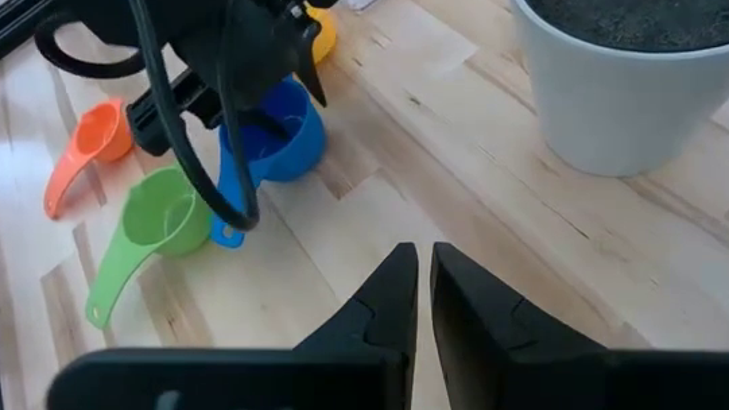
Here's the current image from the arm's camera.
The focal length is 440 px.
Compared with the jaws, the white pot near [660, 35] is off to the right.
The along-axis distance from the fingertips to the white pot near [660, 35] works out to 11 cm.
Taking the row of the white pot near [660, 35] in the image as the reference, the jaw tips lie below it.
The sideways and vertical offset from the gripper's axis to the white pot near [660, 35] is 12 cm to the right and 5 cm up.
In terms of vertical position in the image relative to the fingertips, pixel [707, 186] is further up.
